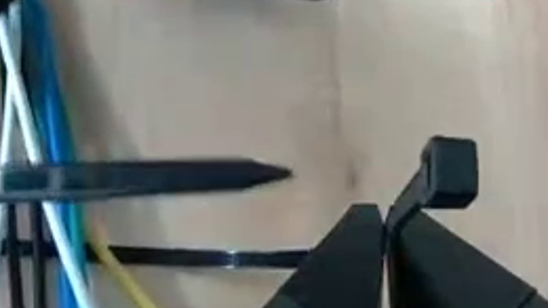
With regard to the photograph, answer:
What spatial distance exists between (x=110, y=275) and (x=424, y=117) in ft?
0.274

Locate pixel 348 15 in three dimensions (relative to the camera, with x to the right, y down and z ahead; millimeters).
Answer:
(20, -36, 177)

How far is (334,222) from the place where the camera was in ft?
0.523

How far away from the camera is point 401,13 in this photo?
7.07 inches

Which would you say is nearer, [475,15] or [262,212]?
[262,212]

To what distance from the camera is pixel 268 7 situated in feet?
0.572

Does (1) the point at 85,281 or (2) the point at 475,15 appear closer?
(1) the point at 85,281

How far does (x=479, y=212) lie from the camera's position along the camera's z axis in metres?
0.165

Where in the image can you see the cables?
(38, 292)

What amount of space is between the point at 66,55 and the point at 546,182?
12.2 centimetres

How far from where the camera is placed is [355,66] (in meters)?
0.173

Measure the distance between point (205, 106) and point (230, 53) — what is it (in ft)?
0.050

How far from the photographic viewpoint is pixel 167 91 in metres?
0.164

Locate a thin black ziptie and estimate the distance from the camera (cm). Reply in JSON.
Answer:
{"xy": [205, 256], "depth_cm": 15.3}

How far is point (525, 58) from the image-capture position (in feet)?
0.592

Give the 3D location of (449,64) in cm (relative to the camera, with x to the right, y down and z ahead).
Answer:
(4.7, -2.4, 17.7)

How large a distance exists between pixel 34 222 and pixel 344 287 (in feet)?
0.309

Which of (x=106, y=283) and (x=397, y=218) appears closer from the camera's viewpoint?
(x=397, y=218)

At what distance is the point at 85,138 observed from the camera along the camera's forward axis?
158 mm
